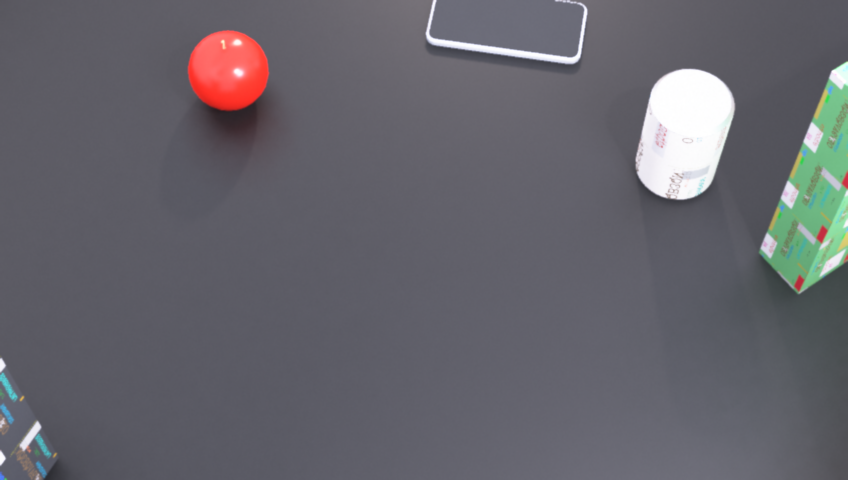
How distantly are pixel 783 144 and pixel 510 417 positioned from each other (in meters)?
0.392

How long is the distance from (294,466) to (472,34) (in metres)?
0.482

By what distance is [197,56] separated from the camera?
1344 mm

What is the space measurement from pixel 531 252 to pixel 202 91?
345mm

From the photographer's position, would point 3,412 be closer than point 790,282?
Yes

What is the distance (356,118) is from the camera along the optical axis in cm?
138.3

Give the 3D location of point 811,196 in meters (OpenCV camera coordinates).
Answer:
(0.321, -0.036, 1.184)

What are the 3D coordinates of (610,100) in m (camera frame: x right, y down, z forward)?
(0.182, -0.136, 1.394)

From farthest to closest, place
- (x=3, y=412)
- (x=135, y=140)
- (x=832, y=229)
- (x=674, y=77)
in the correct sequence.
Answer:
(x=135, y=140) > (x=674, y=77) > (x=832, y=229) > (x=3, y=412)

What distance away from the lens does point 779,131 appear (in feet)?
4.513

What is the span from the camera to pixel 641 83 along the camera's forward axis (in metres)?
1.405

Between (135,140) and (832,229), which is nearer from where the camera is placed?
(832,229)

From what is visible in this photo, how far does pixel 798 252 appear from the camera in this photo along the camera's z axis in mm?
1246

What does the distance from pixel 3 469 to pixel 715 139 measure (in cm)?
65.9

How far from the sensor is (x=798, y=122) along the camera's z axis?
4.531ft

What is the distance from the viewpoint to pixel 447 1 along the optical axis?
1.447m

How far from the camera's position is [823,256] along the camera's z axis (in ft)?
4.068
